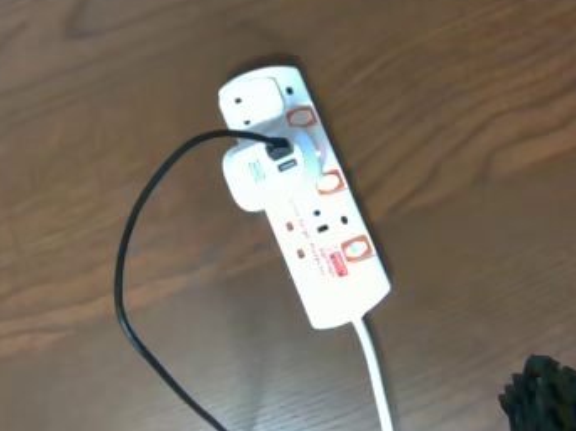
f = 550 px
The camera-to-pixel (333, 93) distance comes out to 45 cm.
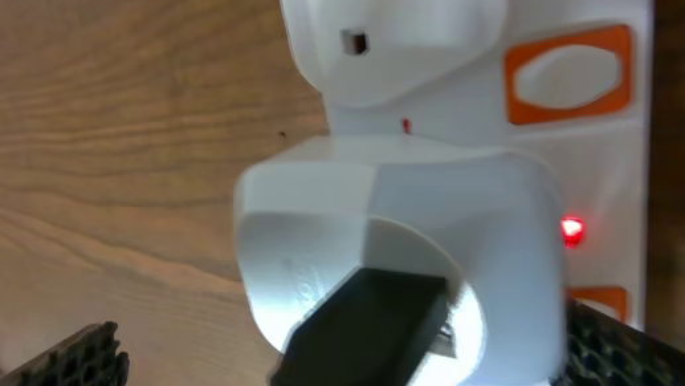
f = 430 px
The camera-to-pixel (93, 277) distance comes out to 26 cm.
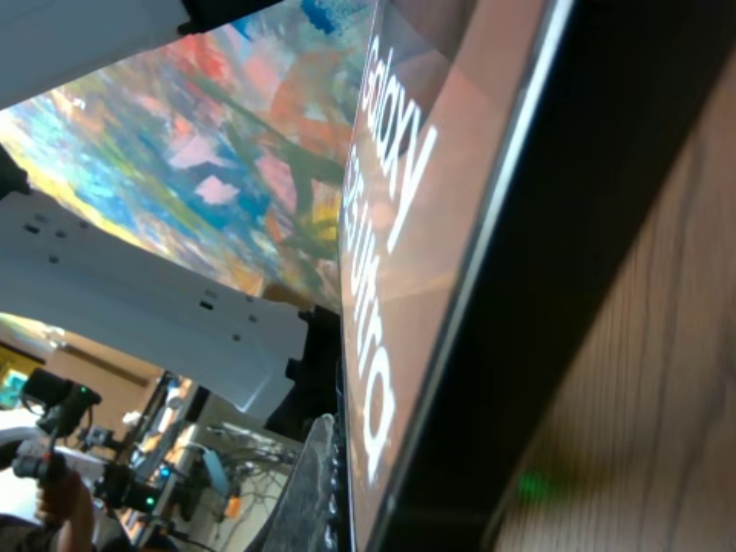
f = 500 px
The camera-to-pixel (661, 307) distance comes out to 31 cm.
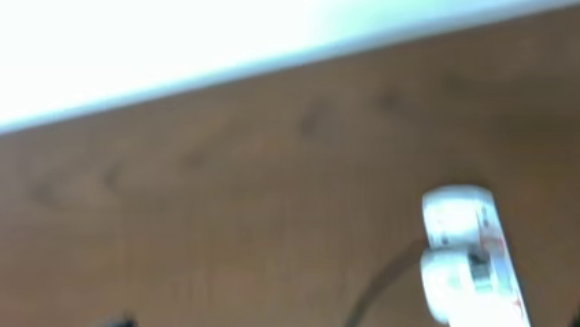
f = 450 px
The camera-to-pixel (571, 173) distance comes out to 40 cm.
